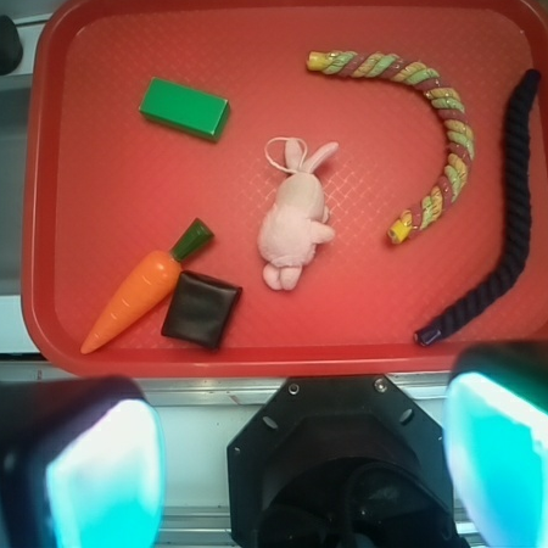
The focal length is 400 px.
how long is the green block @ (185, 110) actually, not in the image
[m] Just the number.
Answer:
0.063
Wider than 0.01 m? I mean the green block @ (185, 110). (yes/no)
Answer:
Yes.
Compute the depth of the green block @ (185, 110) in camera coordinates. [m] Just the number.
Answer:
0.284
